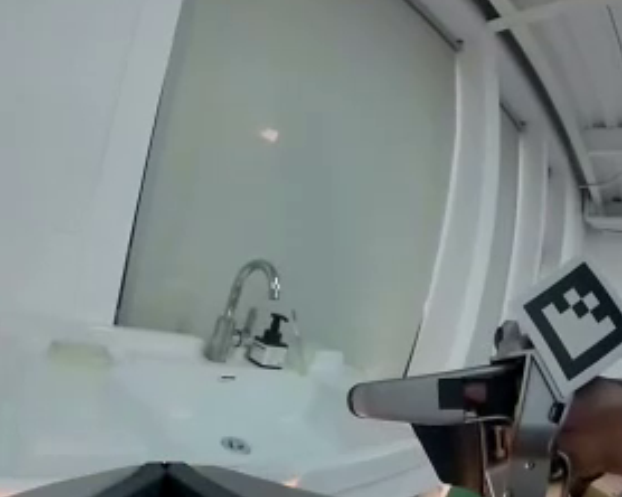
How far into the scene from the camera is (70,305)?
0.570 metres

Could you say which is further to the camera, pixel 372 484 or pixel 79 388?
pixel 372 484

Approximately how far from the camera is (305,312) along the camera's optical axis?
1.244m

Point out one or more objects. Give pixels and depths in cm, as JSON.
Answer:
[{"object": "pale green soap bar", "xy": [83, 357], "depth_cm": 52.0}]

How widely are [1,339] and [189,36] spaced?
98.6cm

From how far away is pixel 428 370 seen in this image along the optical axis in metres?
1.755

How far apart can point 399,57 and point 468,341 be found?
1.410m

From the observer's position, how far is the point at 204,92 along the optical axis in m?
0.953

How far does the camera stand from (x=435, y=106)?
5.962 ft

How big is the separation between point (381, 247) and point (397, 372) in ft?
2.133

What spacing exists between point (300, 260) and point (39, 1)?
1.064 metres

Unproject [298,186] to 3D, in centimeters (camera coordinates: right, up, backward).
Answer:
(-3.7, 20.9, -119.5)

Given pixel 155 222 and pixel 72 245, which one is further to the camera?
pixel 155 222

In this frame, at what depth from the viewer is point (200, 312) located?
0.958m

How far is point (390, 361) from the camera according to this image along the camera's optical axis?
165.2 cm

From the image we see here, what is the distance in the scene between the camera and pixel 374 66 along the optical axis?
1.482 metres

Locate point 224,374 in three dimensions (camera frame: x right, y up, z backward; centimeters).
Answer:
(-17.9, -28.6, -71.7)

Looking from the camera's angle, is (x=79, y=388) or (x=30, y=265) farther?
(x=30, y=265)
